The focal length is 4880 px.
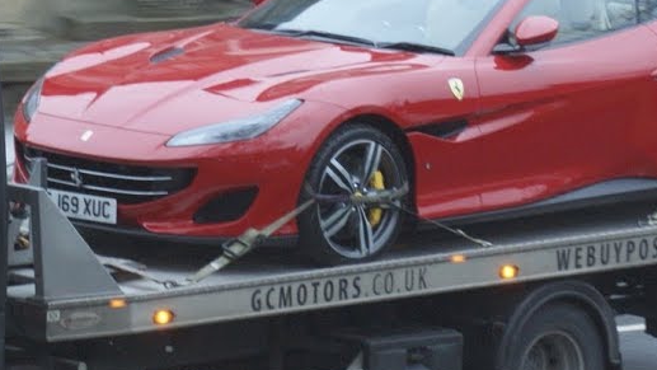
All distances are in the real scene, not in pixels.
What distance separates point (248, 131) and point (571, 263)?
8.05 ft

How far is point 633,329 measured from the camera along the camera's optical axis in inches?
1069

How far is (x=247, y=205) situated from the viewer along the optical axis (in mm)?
19593

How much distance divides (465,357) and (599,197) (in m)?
1.05

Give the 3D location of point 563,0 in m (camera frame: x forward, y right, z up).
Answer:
(22.35, 1.08, 0.84)

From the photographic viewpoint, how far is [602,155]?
869 inches

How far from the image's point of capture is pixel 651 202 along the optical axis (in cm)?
2279

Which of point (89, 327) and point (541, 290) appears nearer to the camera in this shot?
point (89, 327)

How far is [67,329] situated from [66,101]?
2.35 metres

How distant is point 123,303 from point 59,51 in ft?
67.6

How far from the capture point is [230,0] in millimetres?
41970

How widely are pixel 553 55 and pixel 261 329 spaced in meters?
2.23

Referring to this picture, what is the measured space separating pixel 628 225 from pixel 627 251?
0.73 m

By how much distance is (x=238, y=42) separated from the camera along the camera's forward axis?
71.6ft

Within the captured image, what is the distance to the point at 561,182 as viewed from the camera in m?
21.8

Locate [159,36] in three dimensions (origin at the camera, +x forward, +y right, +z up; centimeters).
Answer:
(2238, -78, 68)

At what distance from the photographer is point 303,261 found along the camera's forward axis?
20.2 m

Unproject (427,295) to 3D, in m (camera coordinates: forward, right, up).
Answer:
(21.06, 0.43, -0.48)

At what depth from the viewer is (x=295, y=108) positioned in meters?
19.9
